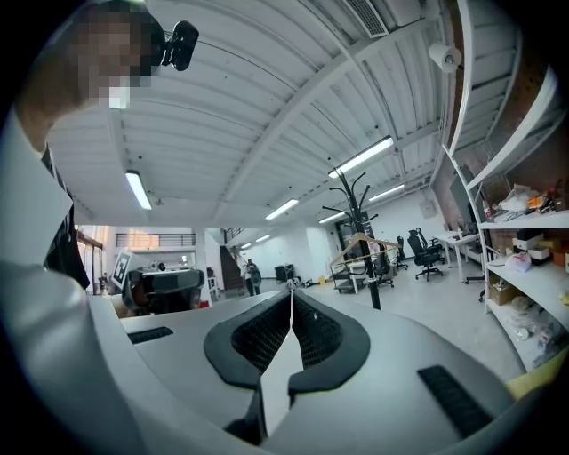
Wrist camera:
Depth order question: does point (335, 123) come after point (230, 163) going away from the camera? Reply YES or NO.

NO.

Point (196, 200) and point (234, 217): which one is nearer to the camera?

point (196, 200)

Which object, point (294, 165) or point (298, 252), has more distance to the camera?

point (298, 252)

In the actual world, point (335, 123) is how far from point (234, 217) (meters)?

3.78

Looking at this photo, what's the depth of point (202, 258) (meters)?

3.41

